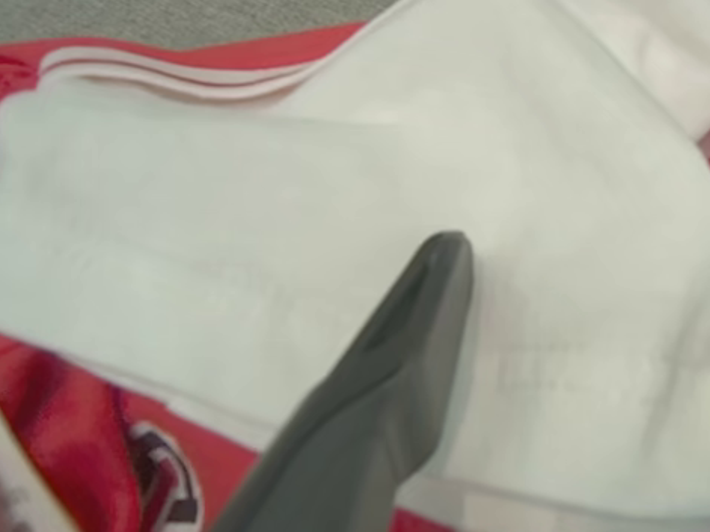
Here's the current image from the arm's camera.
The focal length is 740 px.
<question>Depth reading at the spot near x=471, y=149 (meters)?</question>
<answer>0.111 metres.</answer>
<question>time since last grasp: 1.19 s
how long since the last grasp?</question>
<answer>1.19 s</answer>
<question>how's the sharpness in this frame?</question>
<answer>The image is soft and somewhat blurry, with little fine detail in the fabric.</answer>
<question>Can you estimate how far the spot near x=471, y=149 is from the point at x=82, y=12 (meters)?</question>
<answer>0.160 metres.</answer>
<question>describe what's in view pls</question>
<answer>A dark grey gripper finger extends over a large piece of white fabric lying with red fabric, with a grey textured surface at the top edge.</answer>
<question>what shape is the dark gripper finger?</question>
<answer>It's long and narrows to a blunt, rounded tip.</answer>
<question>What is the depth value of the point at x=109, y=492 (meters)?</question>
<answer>0.129 metres.</answer>
